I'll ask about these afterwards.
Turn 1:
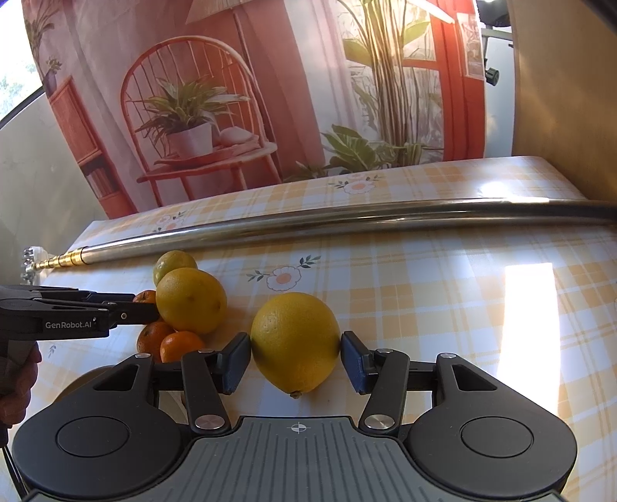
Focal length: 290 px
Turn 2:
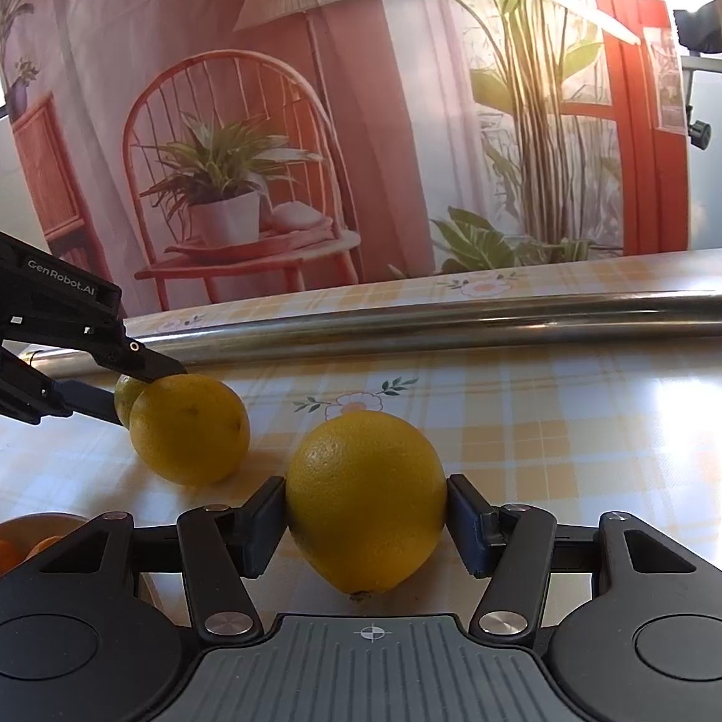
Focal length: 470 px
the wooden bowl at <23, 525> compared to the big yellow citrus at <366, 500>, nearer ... the big yellow citrus
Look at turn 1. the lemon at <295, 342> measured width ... 49 millimeters
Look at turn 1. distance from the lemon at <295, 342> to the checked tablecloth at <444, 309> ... 124 millimeters
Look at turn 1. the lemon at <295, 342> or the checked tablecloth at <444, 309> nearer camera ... the lemon
